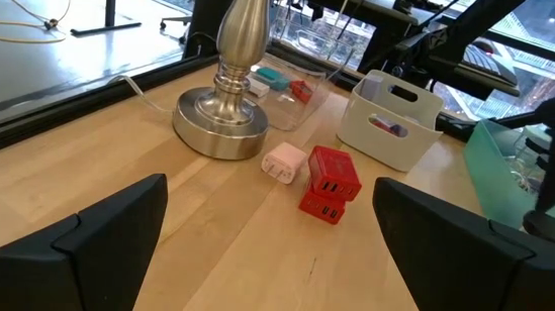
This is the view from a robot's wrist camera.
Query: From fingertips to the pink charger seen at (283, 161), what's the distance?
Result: roughly 11.4 inches
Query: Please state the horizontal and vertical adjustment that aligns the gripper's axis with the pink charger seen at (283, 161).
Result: 1.7 inches right; 4.4 inches down
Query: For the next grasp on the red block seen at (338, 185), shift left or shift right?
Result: Right!
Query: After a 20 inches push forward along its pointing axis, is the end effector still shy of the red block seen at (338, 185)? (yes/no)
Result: No
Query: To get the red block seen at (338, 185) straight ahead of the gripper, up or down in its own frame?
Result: Down
